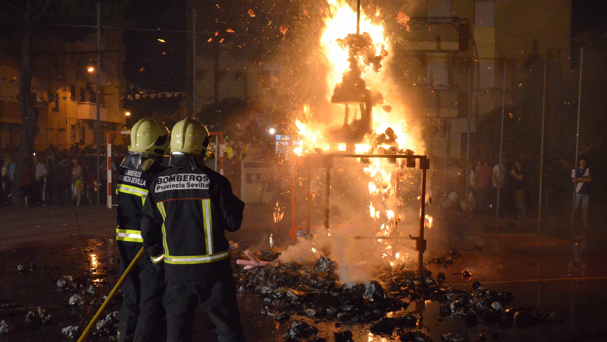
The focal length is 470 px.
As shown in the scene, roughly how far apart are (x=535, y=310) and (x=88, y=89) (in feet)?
64.0

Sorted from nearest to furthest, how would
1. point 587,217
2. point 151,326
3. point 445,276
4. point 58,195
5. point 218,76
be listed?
point 151,326 → point 445,276 → point 587,217 → point 58,195 → point 218,76

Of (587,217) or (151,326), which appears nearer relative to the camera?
(151,326)

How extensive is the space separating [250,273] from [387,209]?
431cm

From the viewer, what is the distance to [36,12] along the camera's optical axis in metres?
16.2

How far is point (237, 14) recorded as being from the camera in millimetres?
20312

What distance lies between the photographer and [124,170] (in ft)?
14.8

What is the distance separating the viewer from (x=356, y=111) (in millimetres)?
8977

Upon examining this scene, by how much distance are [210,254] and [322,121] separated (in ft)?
34.4

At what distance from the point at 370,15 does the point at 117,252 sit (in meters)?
7.45

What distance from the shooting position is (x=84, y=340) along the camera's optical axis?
15.8 feet

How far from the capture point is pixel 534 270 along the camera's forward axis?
25.5ft

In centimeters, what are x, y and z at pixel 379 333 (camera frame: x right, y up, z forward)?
(81, -172, 502)

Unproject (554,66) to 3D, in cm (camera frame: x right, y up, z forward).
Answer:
(796, 331, 1502)

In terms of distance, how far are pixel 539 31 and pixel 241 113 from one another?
51.6 feet

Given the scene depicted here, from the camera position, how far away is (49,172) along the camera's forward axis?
15273 mm

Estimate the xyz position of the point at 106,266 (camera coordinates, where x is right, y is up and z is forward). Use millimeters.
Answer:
(-3301, -1588, 7918)

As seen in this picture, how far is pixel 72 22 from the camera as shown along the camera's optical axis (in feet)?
53.7

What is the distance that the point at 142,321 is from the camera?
412 cm

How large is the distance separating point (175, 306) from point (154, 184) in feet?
3.15

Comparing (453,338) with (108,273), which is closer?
(453,338)

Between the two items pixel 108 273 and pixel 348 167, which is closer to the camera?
pixel 108 273

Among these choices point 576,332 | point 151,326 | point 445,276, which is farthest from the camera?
point 445,276
